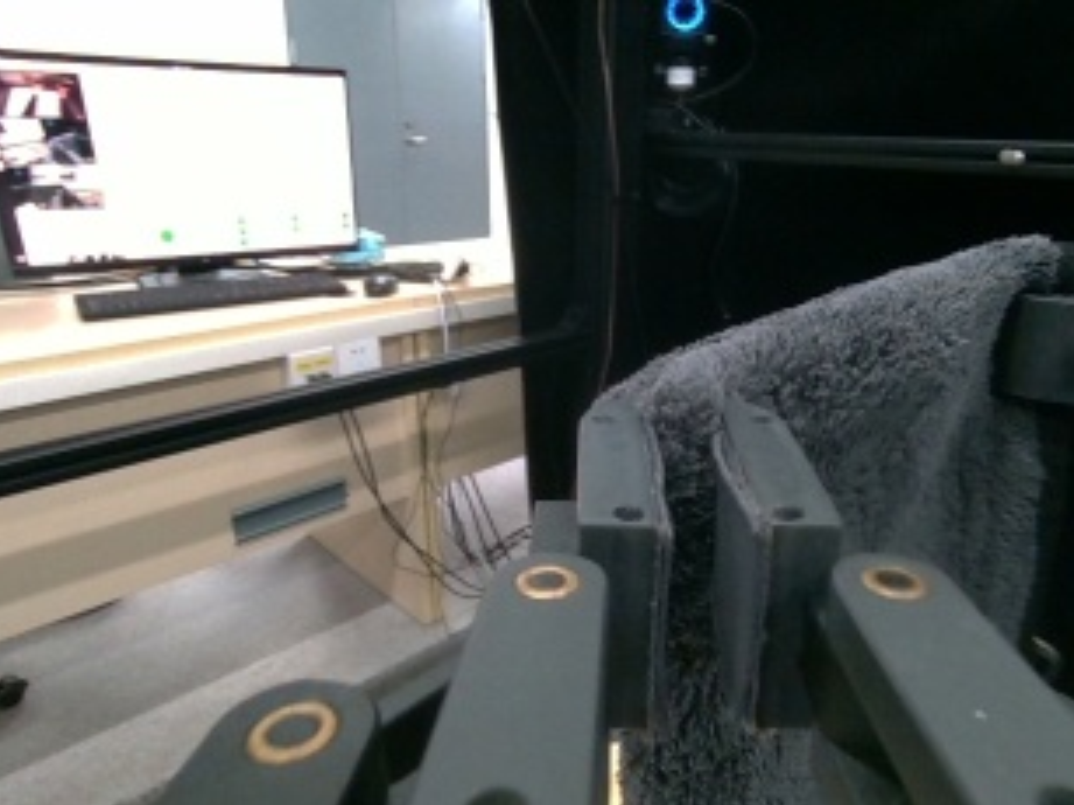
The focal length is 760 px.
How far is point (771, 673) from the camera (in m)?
0.078
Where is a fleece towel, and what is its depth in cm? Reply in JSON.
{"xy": [869, 362], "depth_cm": 15.3}
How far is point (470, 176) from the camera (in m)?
5.008
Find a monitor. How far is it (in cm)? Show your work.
Position in the image: (169, 166)
Endpoints: (155, 60), (160, 267)
Apparent size = sqrt((160 - 155)**2 + (267 - 60)**2) = 207 px
Real size ~ 35.9 cm
Depth = focal length * real size / apparent size = 760 * 35.9 / 207 = 131.8 cm
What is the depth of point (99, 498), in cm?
116.1
